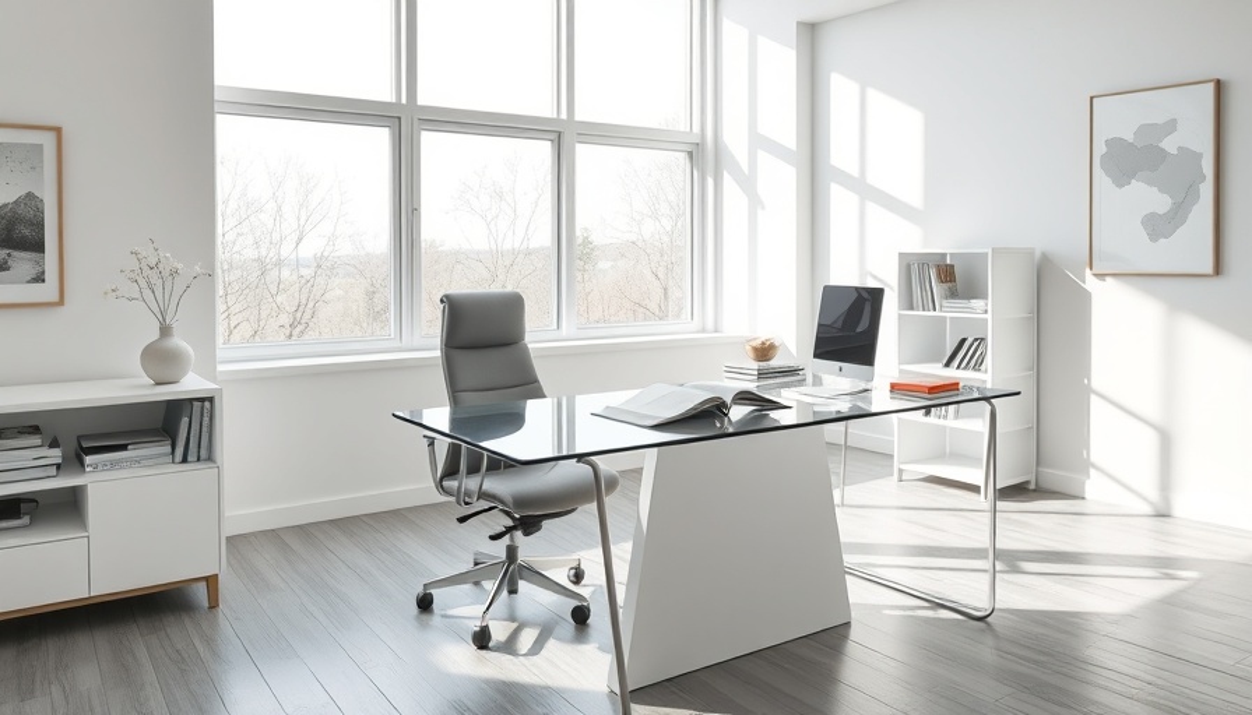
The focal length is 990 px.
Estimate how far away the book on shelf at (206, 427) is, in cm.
360.5
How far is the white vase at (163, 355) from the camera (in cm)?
364.1
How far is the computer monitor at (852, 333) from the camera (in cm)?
398.6
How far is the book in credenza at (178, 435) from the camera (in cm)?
366.4
